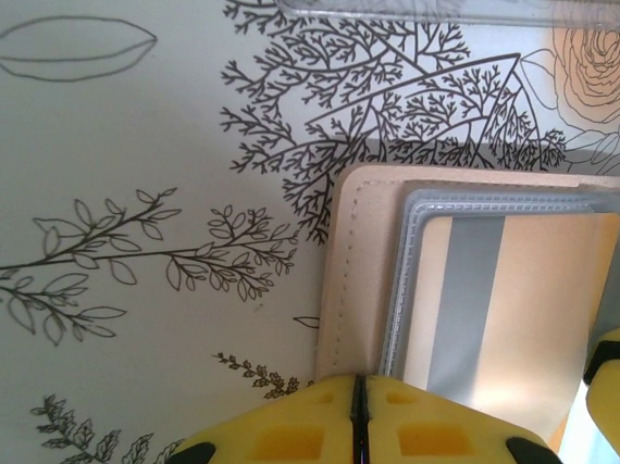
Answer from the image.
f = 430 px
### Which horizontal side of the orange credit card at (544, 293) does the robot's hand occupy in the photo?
Left.

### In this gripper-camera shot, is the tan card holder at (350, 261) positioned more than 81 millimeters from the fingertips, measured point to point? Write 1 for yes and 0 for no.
0

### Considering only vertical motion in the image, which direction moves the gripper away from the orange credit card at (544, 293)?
Down.

